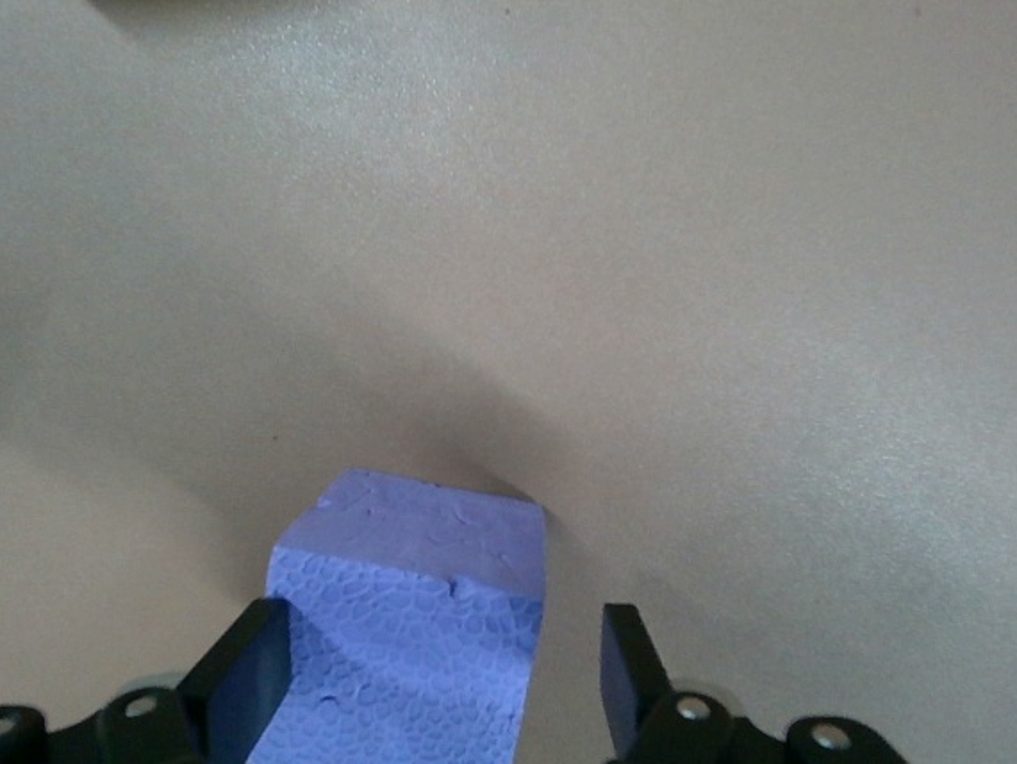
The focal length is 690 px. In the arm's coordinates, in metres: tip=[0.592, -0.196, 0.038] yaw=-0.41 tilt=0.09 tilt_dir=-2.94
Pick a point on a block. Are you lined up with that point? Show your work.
Block: at (409, 579)
Spot straight below the gripper: (445, 651)
Gap right in the picture ≈ -0.005 m
Gap up in the picture ≈ 0.026 m
Picture right, in the arm's axes = (cos(yaw), sin(yaw)) = (cos(-0.41), sin(-0.41)) = (0.917, -0.399)
Picture up, in the arm's axes = (-sin(yaw), cos(yaw)) = (0.399, 0.917)
Move = gap right × picture right + gap up × picture up = -0.005 × (0.917, -0.399) + 0.026 × (0.399, 0.917) = (0.006, 0.026) m
New position = tip + move = (0.592, -0.196) + (0.006, 0.026) = (0.598, -0.170) m
Distance to move = √(0.006² + 0.026²) = 0.027 m
Lined up (within 0.02 m)? 0.027 ≥ 0.02, so no
